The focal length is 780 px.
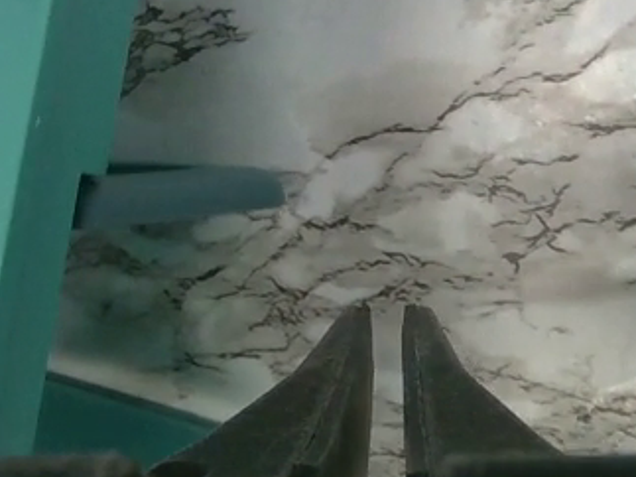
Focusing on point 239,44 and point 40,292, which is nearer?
point 40,292

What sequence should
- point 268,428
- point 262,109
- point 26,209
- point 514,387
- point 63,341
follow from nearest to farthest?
point 268,428 → point 26,209 → point 514,387 → point 262,109 → point 63,341

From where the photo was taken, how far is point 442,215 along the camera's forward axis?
20.8 centimetres

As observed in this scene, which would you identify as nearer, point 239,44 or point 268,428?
point 268,428

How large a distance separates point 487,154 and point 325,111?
5.2 cm

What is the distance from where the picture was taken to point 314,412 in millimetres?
94

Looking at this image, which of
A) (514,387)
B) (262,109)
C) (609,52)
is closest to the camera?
(609,52)

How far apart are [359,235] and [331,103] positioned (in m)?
0.039

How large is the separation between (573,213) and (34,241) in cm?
12.2

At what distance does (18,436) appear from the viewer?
16.1 cm

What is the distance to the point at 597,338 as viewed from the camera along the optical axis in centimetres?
18.8

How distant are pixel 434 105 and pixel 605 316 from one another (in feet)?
0.233

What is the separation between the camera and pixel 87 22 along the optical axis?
0.153m

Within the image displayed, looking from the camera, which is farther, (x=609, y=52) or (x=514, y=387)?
(x=514, y=387)

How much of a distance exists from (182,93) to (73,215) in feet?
0.334

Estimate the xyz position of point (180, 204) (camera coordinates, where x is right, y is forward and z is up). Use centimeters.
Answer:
(-3.2, 18.9, 0.8)

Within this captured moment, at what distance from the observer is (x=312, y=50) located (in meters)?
0.225

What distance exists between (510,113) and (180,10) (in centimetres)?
11.7

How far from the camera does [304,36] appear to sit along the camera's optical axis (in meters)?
0.226

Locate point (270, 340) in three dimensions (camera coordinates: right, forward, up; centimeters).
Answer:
(-1.4, 24.8, -3.2)

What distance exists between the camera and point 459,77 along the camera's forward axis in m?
0.200

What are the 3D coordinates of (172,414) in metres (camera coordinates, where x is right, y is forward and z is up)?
(-0.045, 0.253, -0.056)

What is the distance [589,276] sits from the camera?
187 millimetres
